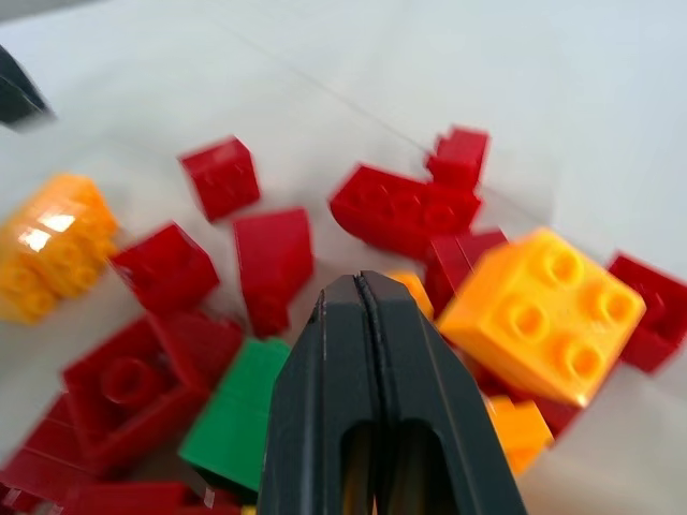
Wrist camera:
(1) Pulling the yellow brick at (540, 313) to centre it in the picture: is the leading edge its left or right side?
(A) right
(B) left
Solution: (B) left
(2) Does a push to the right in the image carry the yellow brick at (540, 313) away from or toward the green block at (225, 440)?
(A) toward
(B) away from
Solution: (B) away from
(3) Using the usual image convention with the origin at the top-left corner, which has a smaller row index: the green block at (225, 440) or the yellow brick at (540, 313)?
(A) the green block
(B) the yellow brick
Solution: (B) the yellow brick
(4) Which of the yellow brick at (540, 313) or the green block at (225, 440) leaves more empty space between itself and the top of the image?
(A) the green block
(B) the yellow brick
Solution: (A) the green block
